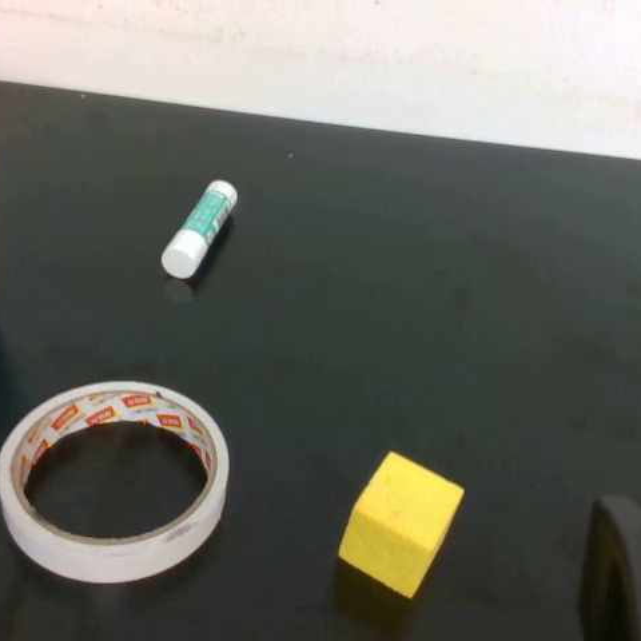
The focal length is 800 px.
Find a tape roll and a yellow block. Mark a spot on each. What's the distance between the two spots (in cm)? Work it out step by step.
Tape roll: pixel (91, 560), depth ≈ 29.8 cm
Yellow block: pixel (405, 508), depth ≈ 31.1 cm
Offset in the image plane ≈ 11.8 cm
Depth offset = 31.1 − 29.8 = 1.3 cm
Total distance = √(offset in the image plane² + depth offset²) = √(11.8² + 1.3²) = 11.9 cm
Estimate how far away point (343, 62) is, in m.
0.630
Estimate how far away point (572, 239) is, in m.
0.552
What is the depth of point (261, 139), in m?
0.592
